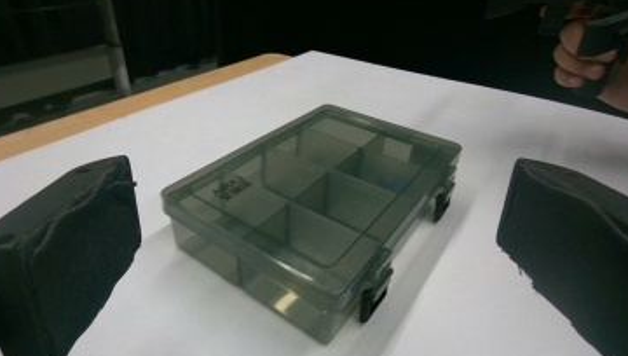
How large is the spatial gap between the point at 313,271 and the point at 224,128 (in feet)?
0.896

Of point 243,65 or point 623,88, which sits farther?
point 243,65

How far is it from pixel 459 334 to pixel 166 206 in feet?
0.615

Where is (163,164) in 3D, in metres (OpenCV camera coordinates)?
(-0.141, -0.012, 0.343)

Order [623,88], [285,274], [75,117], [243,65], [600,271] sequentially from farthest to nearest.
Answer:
1. [243,65]
2. [75,117]
3. [623,88]
4. [285,274]
5. [600,271]

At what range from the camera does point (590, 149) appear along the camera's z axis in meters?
0.438

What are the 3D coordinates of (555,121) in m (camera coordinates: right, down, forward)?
(0.311, -0.073, 0.507)

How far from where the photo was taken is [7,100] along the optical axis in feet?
4.450

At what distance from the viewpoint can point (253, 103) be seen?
0.486 meters

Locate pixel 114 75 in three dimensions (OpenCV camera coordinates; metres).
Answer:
(-0.898, -0.459, 1.642)

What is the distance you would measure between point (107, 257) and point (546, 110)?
599mm

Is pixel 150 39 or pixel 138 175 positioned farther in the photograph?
pixel 150 39

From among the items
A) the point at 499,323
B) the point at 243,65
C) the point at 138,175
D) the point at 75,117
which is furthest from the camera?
the point at 243,65

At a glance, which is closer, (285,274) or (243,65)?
(285,274)

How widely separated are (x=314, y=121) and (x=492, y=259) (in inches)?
7.41

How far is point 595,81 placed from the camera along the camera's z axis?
368mm

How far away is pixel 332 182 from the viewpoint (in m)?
0.275

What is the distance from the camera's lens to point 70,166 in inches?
13.05

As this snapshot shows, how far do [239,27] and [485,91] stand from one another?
3.479 feet

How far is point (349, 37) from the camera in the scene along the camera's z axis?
1123mm

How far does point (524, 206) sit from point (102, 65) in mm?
1871

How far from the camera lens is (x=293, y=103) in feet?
1.624

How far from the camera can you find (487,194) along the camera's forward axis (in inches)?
13.46
